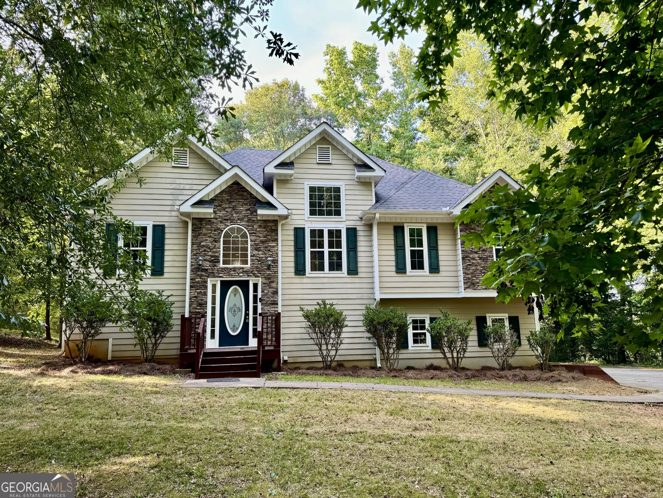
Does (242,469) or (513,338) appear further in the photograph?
(513,338)

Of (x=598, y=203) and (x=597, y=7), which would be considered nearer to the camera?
(x=598, y=203)

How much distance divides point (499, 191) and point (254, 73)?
9.26 feet

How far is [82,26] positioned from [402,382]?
9.28 metres

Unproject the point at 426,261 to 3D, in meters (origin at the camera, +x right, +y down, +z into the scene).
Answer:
(3.03, 0.39, 13.16)

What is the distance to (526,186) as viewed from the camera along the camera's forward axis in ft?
14.5

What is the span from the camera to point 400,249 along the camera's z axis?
13148mm

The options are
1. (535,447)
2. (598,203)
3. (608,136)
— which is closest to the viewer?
(598,203)

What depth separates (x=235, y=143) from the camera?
97.1ft

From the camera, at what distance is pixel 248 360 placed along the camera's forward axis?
10898 mm

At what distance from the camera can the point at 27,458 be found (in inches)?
186

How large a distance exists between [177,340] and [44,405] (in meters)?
5.20

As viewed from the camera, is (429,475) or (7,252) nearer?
(7,252)

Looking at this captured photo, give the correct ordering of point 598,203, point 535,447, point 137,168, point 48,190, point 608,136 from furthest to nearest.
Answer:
point 137,168 → point 535,447 → point 48,190 → point 608,136 → point 598,203

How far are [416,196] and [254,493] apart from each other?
37.1ft

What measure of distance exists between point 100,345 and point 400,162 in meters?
20.2

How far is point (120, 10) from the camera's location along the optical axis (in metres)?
6.79

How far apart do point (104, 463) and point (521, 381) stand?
33.7 ft

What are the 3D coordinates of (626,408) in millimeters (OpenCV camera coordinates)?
(6020, 3240, 8422)

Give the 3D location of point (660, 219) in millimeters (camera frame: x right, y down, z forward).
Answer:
(2127, -190, 2670)

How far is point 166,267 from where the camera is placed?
40.5 feet

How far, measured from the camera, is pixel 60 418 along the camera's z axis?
6219 millimetres

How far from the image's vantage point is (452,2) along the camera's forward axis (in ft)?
14.8
